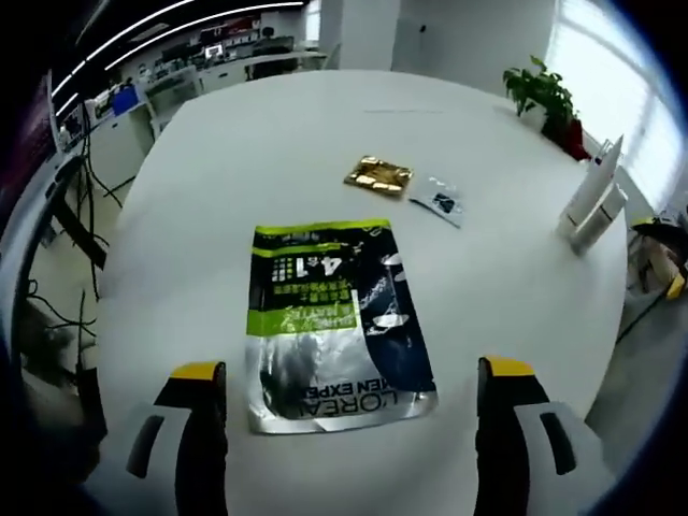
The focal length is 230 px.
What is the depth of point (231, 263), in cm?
16.8
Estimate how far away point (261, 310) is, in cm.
14.6
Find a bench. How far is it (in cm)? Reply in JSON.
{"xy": [226, 149], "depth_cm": 27.5}
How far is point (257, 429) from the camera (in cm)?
10.2
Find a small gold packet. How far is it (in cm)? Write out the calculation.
Pixel: (377, 174)
Endpoints: (353, 168), (408, 185)
Size in pixels = sqrt((408 - 353)^2 + (185 - 168)^2) = 58 px
Real size: about 6.4 cm
Distance = focal length * real size / size in pixels = 230 * 6.4 / 58 = 25.4 cm
